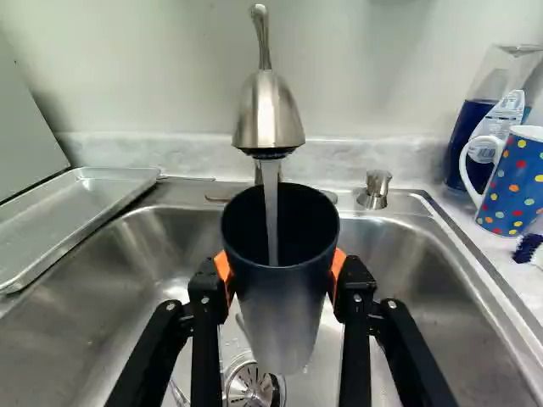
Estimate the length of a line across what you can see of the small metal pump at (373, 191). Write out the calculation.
Actual size ≈ 6.9 cm
Edges: (370, 209), (377, 169)
Size in pixels = sqrt((377 - 370)^2 + (209 - 169)^2) = 41 px
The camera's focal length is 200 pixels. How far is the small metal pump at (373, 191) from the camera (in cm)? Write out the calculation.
Depth = focal length * actual size / size in pixels = 200 * 6.9 / 41 = 33.7 cm
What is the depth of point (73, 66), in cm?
40.7
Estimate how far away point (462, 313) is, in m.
0.243
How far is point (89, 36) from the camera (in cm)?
37.3
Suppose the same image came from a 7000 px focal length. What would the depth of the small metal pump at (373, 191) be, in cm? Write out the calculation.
Depth = focal length * actual size / size in pixels = 7000 * 6.9 / 41 = 1178.0 cm
